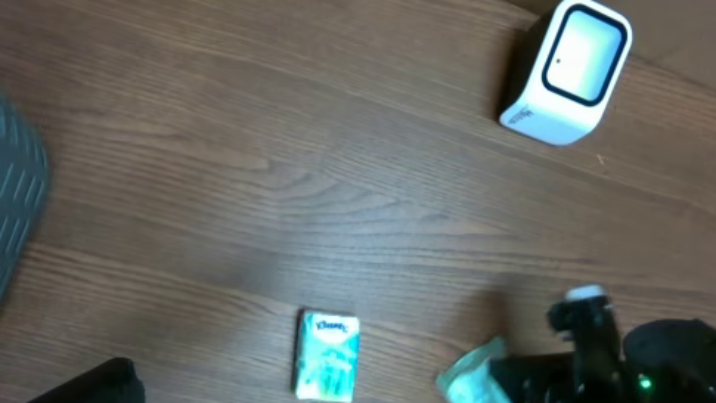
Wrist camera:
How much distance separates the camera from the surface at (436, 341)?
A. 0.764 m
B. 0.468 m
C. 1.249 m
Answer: B
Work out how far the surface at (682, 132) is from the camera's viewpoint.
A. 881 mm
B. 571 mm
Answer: B
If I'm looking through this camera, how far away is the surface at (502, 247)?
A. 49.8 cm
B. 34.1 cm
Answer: A
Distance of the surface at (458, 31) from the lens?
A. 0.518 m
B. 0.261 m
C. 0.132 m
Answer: A
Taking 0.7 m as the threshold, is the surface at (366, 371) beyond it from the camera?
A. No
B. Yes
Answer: A
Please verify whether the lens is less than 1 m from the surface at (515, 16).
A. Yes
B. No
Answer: A
